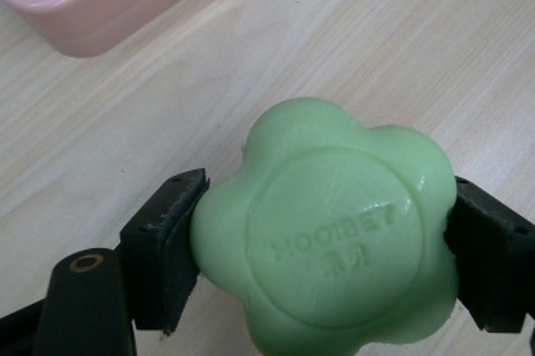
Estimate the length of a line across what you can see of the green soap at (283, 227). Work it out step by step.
Actual size ≈ 5.9 cm
Edges: (191, 227), (444, 227)
Size in pixels = 444 - 191 = 253 px
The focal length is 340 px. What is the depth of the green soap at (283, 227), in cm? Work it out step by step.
Depth = focal length · actual size / size in pixels = 340 · 5.9 / 253 = 7.9 cm
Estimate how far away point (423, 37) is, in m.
0.168
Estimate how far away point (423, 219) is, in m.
0.075
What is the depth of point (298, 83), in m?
0.160
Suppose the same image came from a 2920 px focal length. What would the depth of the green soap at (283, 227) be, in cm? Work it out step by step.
Depth = focal length · actual size / size in pixels = 2920 · 5.9 / 253 = 68.1 cm
